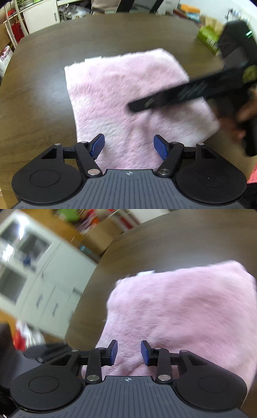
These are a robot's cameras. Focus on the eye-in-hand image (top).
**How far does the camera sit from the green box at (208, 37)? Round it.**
roughly 37 centimetres

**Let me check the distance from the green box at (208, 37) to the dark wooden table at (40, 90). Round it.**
roughly 63 centimetres

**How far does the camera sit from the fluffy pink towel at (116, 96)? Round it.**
roughly 20 centimetres

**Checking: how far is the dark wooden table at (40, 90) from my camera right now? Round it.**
roughly 20 centimetres

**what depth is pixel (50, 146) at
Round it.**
roughly 16 centimetres

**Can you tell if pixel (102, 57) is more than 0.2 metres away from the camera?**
yes

